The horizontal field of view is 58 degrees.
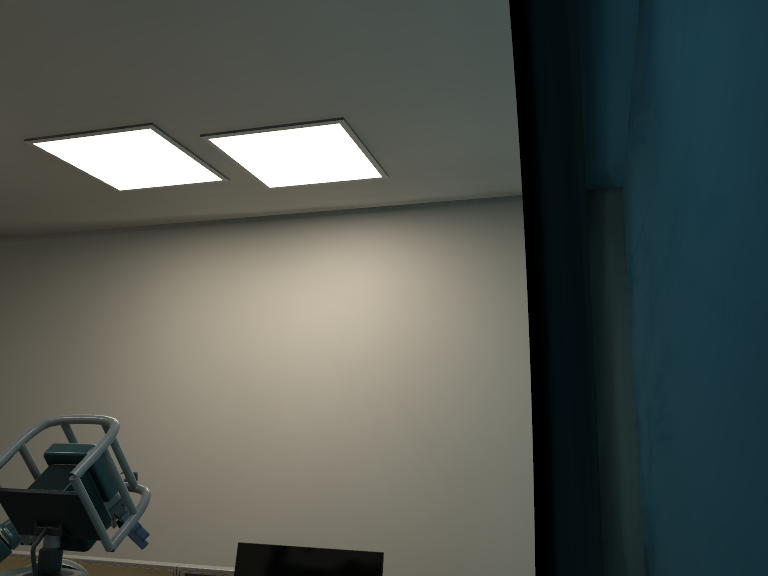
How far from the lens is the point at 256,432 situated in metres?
3.475

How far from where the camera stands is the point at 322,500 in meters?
3.304

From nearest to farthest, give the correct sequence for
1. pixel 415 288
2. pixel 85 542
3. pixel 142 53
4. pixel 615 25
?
pixel 85 542, pixel 615 25, pixel 142 53, pixel 415 288

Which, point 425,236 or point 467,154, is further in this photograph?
point 425,236

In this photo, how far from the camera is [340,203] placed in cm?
351.0

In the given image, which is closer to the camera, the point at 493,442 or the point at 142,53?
the point at 142,53

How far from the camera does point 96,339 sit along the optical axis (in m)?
3.868

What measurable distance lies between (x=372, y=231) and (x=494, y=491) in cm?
137.7

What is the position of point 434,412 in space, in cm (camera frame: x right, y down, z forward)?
(23.4, 57.8, 324.0)

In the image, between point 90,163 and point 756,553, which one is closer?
point 756,553

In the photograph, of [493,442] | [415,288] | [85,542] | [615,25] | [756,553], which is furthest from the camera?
[415,288]

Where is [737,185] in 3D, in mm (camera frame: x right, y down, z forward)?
(387, -112, 763)

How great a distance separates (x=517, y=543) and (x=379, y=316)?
1205 millimetres

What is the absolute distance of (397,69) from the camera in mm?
2239

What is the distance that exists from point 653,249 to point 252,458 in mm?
2330

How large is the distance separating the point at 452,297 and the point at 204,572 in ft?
5.403

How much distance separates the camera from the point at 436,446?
3.204 m

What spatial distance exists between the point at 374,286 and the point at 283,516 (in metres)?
1.190

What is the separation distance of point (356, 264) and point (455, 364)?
2.351 ft

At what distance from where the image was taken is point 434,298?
3357 millimetres

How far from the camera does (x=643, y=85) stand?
6.129 ft

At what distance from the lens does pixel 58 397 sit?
3.859 m

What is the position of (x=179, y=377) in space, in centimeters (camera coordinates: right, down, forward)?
(-107.4, 47.0, 366.7)
